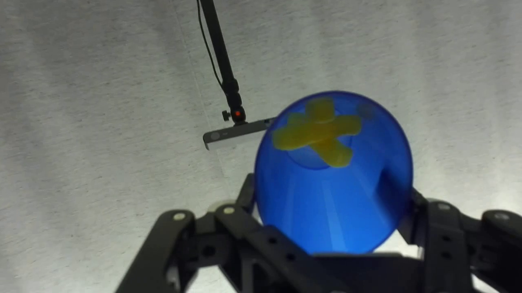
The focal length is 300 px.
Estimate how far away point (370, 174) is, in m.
0.153
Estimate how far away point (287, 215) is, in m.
0.153
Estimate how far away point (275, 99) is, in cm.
103.2
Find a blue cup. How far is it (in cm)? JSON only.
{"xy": [336, 206], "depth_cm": 16.0}
